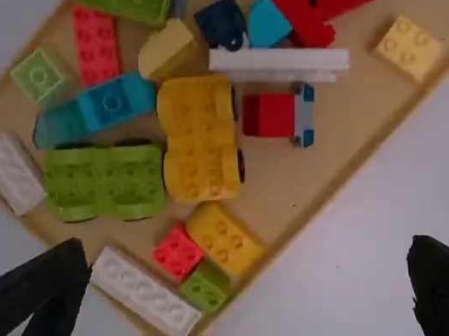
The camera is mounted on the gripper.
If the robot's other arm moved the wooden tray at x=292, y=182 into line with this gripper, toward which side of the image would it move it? left
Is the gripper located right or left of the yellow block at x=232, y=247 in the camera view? right
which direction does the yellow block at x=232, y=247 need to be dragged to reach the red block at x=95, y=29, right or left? left
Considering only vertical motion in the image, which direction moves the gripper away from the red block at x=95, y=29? down
